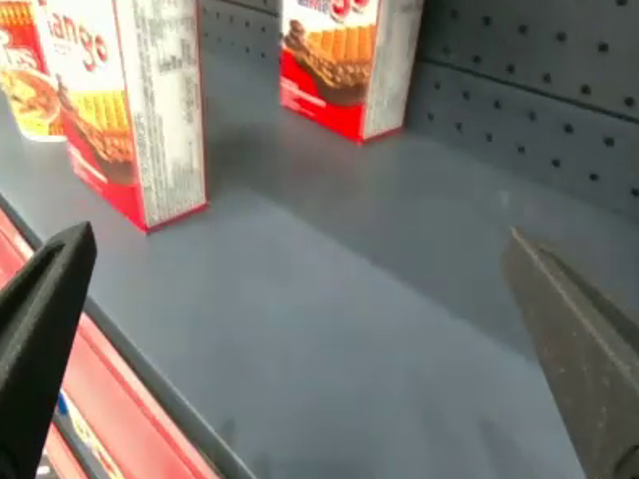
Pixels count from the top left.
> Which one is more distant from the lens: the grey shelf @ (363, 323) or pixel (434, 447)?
The grey shelf @ (363, 323)
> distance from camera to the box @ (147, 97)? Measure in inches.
10 inches
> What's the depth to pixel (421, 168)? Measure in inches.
14 inches
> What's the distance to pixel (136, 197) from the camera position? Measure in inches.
11 inches
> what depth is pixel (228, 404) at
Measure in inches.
8 inches
